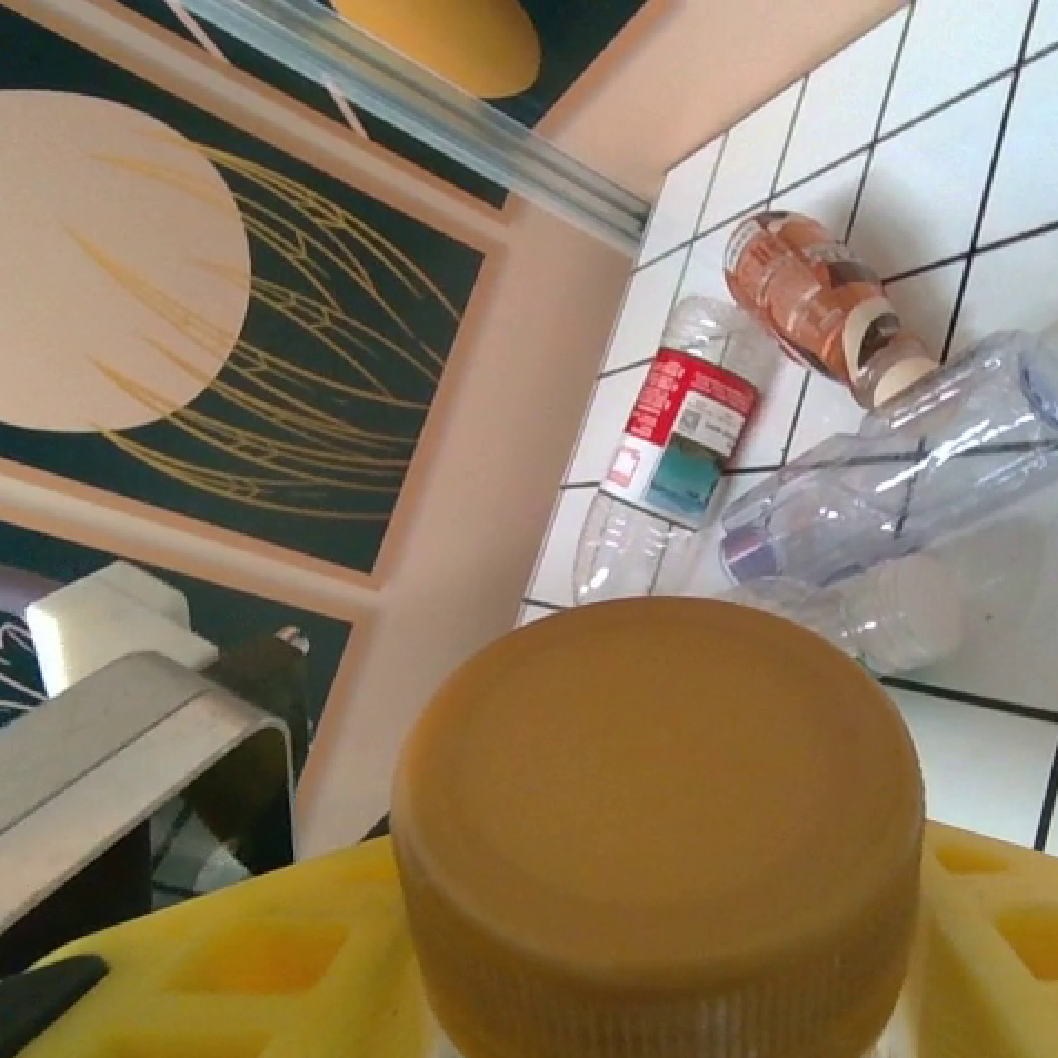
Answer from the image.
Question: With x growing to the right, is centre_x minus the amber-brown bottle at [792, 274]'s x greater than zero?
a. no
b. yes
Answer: a. no

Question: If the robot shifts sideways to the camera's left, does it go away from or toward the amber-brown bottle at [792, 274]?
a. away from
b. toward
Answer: a. away from

